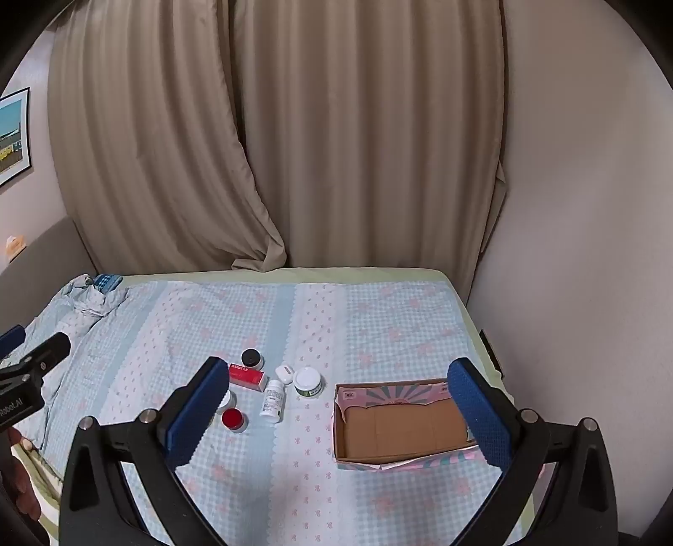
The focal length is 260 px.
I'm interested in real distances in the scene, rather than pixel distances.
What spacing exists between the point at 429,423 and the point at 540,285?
0.574m

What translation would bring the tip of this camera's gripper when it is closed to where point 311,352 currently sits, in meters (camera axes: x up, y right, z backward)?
(-0.159, -0.072, -0.569)

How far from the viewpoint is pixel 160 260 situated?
3.237 feet

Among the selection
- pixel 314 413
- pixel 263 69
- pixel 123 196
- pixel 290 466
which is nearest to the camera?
pixel 290 466

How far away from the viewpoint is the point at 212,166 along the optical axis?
0.751 metres

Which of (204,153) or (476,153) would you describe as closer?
(204,153)

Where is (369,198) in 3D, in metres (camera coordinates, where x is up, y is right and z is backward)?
(0.317, 0.123, -0.940)

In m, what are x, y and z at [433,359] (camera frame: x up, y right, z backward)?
(-0.214, 0.268, -0.658)

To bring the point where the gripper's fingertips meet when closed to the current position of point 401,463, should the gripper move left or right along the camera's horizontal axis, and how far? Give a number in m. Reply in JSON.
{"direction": "right", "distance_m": 0.116}

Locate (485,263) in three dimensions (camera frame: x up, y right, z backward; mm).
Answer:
(86, 671, -1029)

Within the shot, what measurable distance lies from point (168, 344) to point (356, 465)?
2.189ft

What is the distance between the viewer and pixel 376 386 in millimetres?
516

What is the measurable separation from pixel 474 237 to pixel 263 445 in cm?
108.3

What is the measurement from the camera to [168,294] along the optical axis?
2.898 ft

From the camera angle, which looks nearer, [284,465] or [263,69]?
[284,465]

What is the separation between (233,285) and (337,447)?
2.356 ft

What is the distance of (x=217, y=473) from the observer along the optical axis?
0.410 meters

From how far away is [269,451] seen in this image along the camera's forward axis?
1.546 ft

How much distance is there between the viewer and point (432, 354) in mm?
673

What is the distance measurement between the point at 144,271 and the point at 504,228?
1657 millimetres

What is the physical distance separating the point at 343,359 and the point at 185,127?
936 mm

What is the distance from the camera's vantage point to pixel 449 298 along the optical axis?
846mm

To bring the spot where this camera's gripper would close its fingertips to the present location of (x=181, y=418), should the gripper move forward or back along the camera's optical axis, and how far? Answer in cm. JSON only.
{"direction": "back", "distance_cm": 6.4}

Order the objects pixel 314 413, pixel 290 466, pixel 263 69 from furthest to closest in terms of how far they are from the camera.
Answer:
pixel 263 69 > pixel 314 413 > pixel 290 466

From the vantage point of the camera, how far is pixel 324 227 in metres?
1.016

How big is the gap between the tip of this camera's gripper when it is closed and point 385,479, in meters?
0.482
